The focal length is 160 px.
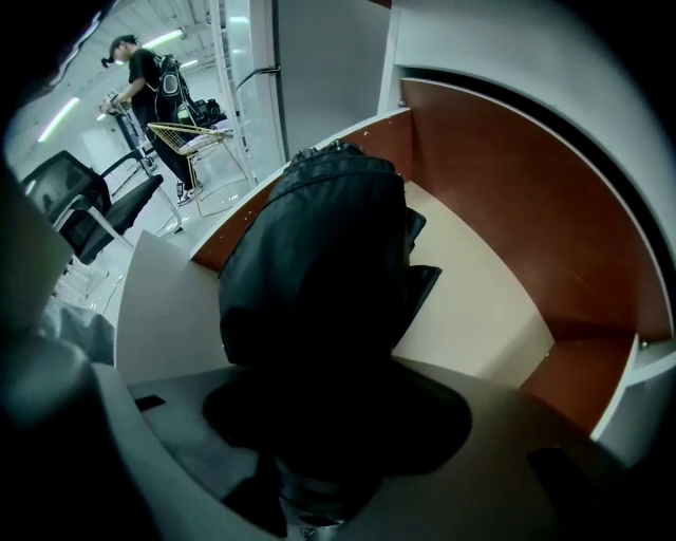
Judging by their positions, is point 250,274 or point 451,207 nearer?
point 250,274

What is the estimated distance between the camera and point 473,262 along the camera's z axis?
0.442 feet

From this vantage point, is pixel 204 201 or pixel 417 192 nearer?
pixel 417 192

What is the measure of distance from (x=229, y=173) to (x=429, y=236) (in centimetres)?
181.6

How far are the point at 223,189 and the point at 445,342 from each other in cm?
161.6

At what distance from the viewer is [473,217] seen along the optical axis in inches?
5.25

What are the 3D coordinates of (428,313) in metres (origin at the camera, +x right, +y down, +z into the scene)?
(0.086, 0.036, 0.136)

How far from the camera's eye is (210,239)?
124mm

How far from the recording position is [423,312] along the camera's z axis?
137 millimetres

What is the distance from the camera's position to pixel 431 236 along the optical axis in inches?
6.17

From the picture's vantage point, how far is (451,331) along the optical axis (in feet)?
0.405

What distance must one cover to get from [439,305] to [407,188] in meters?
0.151

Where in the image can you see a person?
(148, 85)

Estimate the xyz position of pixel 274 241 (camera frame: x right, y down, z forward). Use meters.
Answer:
(-0.036, -0.019, 0.087)

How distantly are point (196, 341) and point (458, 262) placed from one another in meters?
0.244

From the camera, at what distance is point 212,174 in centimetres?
122.9

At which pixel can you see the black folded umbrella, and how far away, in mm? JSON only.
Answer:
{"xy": [318, 255], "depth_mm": 82}

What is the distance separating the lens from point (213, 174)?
1.231 meters

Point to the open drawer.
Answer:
(507, 210)
